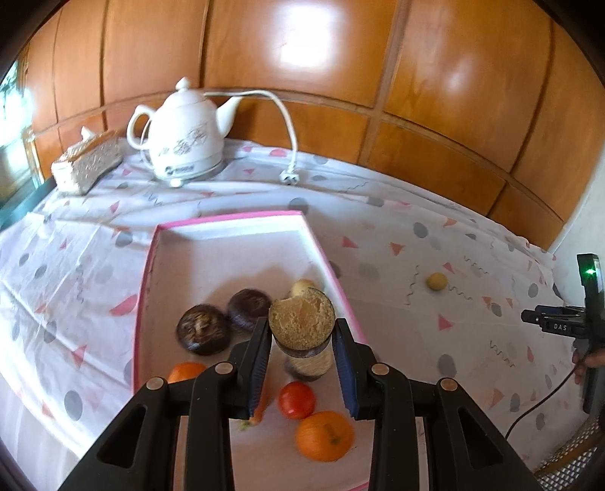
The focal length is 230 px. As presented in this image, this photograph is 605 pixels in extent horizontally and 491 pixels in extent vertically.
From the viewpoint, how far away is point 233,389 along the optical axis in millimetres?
68

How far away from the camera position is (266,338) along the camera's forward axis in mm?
97

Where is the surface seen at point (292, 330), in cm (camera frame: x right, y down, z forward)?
(-0.3, 3.0, 10.0)

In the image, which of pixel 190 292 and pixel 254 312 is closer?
pixel 254 312

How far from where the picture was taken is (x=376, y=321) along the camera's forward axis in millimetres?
235

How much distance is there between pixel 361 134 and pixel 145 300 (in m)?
0.47

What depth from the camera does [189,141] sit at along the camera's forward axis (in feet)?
1.04

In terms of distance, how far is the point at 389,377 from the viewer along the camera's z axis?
69 millimetres

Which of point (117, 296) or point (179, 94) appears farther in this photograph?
point (179, 94)

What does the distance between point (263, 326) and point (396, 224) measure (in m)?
0.34

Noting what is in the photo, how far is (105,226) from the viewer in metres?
0.26

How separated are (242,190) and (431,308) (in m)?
0.32

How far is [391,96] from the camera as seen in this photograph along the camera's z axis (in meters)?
0.34

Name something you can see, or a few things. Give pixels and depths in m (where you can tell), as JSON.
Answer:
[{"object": "pink-rimmed white box", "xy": [231, 220], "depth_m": 0.273}, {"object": "tissue box", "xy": [87, 162]}, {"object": "red tomato", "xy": [297, 399], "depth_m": 0.146}, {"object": "halved dark-skinned fruit", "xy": [301, 319], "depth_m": 0.102}, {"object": "pale fruit", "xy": [301, 286]}, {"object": "small yellow fruit", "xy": [437, 281], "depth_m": 0.281}]

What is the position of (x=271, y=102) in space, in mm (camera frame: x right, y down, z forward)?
(-60, -328, 389)

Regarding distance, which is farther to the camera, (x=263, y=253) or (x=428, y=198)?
(x=428, y=198)

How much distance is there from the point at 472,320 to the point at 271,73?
1.820 ft

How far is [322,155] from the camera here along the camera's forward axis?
46.1 centimetres
